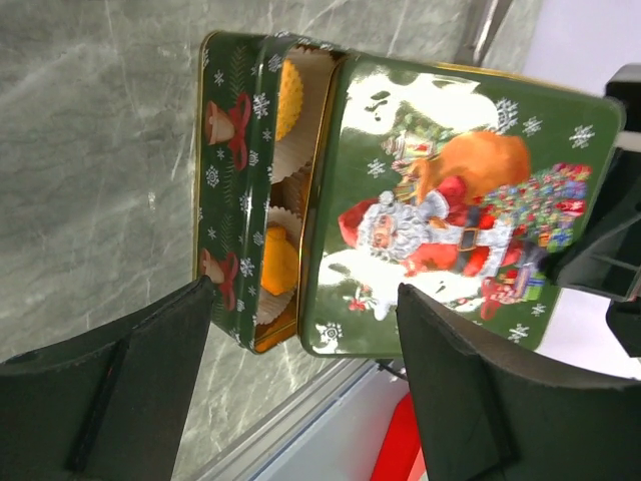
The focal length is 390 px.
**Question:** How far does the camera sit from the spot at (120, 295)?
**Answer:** Measured from the camera, the spot at (120, 295) is 20.7 cm away.

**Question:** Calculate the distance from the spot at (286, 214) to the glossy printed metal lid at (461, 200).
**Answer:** The distance separating the spot at (286, 214) and the glossy printed metal lid at (461, 200) is roughly 10.3 cm.

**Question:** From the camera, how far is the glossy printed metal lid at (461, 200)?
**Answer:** In camera coordinates, the glossy printed metal lid at (461, 200) has a depth of 21.5 cm.

